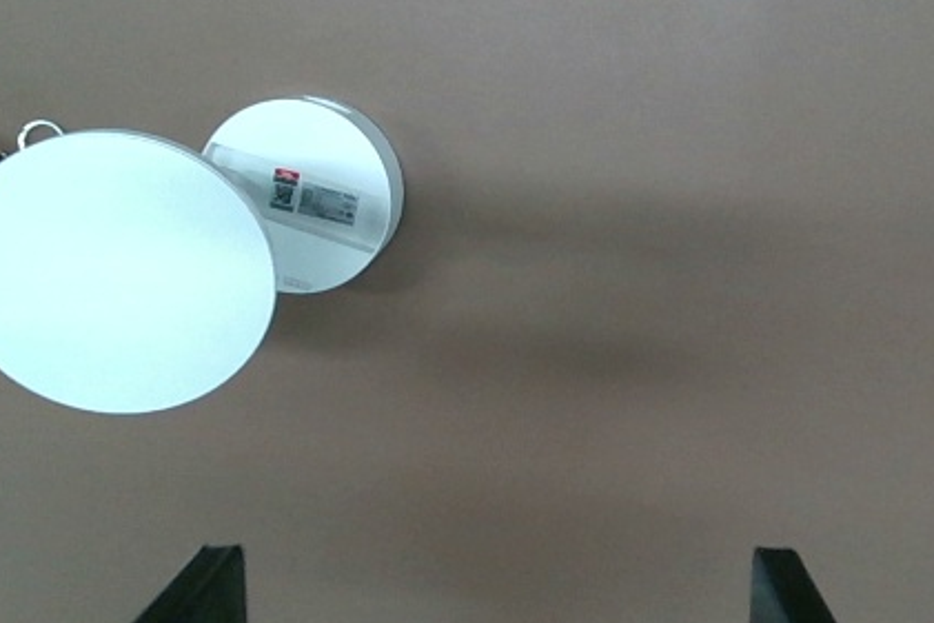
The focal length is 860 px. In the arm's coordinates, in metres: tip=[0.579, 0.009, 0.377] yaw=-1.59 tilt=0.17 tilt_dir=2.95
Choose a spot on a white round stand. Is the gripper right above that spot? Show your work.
White round stand: at (318, 167)
Where the gripper would land: (556, 187)
Offset right in the picture: about -0.140 m
Offset up in the picture: about 0.019 m
Picture right, in the arm's axes = (cos(yaw), sin(yaw)) = (cos(-1.59), sin(-1.59)) = (-0.019, -1.000)
Picture up, in the arm's axes = (-sin(yaw), cos(yaw)) = (1.000, -0.019)
Move = offset right * picture right + offset up * picture up = -0.140 * (-0.019, -1.000) + 0.019 * (1.000, -0.019) = (0.022, 0.140) m
Goal = tip + move = (0.579, 0.009) + (0.022, 0.140) = (0.601, 0.149) m
Distance to move = sqrt(0.022^2 + 0.140^2) = 0.142 m
Lined up (within 0.02 m)? 0.142 >= 0.02, so no
